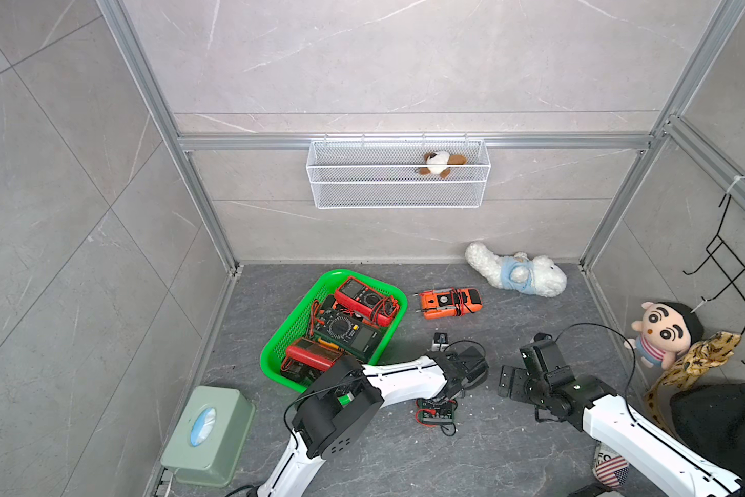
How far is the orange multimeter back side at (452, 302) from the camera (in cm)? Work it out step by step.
Real size ≈ 18.4 cm
Opposite edges: (421, 306), (483, 298)
Size in the image = sqrt((483 - 421)^2 + (306 - 298)^2) = 63 px
Focal length ≈ 370 px
Distance from the camera = focal length * real size / size in the image = 370 * 18.4 / 63 = 108.1 cm
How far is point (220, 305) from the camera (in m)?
1.182
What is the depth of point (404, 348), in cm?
104.5
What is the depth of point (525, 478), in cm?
81.4
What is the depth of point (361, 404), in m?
0.518
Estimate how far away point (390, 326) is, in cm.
96.0
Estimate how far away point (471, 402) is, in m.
0.928
